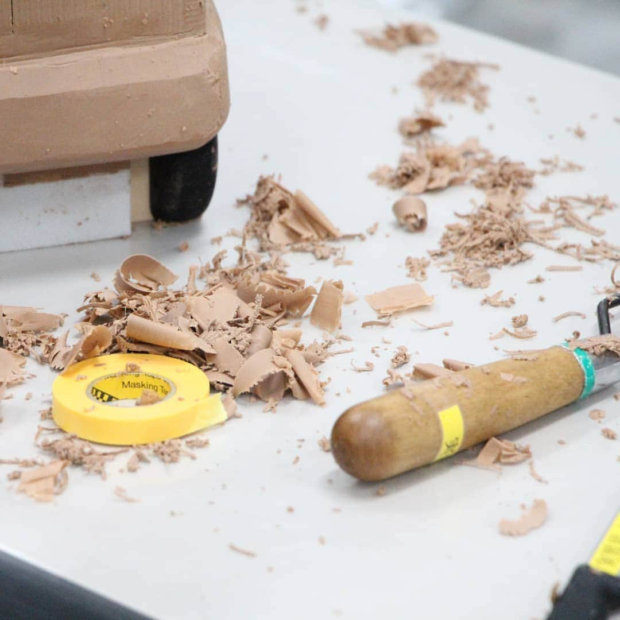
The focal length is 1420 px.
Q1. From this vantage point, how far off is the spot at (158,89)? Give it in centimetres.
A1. 62.8 centimetres

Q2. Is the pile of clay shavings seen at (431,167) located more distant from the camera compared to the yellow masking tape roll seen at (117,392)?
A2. yes

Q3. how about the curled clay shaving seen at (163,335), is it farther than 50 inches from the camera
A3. no

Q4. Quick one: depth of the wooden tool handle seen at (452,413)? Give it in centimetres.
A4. 51.7 centimetres

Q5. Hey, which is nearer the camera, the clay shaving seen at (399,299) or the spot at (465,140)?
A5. the clay shaving seen at (399,299)

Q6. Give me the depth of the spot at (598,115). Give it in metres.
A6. 0.857 metres

